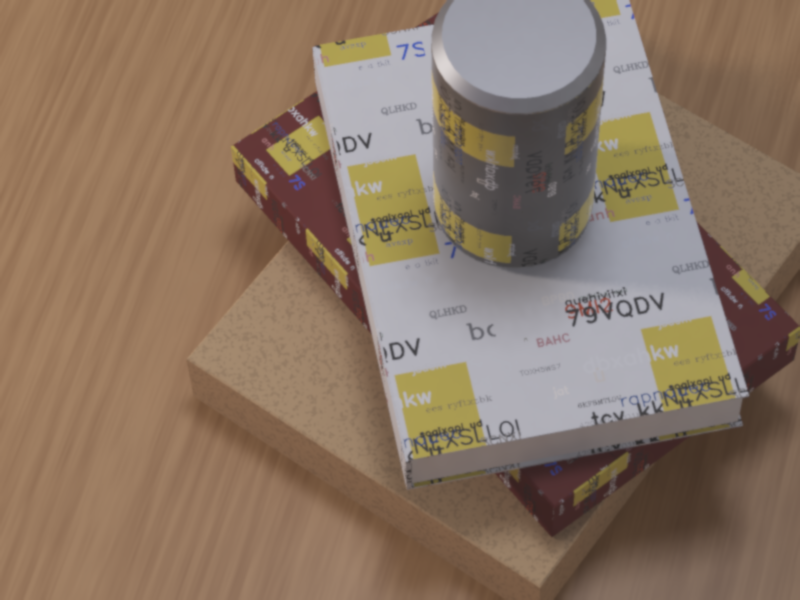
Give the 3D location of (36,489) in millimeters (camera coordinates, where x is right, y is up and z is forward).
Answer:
(-157, -82, 1122)

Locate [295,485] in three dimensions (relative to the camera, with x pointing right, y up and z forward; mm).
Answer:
(-45, -80, 1120)

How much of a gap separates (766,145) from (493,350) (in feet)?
0.736

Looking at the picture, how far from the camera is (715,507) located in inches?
43.76

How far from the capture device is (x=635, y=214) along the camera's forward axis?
42.38 inches

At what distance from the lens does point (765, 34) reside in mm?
1233

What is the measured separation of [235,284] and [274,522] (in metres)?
0.120

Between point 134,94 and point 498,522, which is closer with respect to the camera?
point 498,522

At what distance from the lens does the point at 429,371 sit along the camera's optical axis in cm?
104.2

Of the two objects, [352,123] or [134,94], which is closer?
[352,123]

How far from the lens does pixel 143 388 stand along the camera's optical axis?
3.758 ft

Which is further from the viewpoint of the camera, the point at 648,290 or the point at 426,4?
the point at 426,4

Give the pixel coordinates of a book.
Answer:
[539,330]

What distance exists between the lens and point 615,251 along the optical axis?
1068mm

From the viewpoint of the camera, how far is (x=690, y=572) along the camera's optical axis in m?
1.097

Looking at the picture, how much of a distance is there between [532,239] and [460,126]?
77 mm

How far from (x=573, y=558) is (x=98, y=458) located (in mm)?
213

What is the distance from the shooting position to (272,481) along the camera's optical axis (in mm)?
1122
